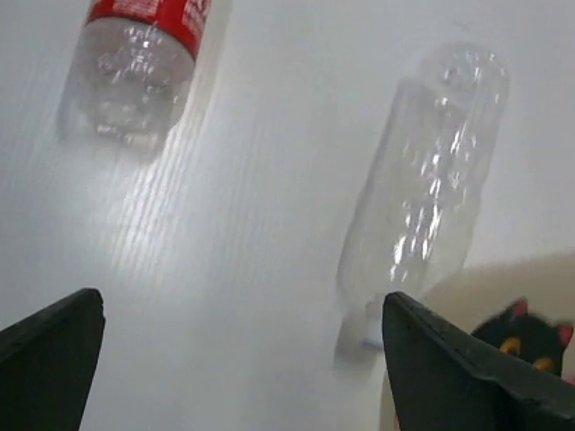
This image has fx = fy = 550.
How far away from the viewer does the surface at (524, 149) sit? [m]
0.445

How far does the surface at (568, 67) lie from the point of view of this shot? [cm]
48.7

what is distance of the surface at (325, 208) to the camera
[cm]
36.3

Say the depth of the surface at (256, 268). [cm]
33.5

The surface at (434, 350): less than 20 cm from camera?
Yes

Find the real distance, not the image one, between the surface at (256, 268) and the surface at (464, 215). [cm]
16.7

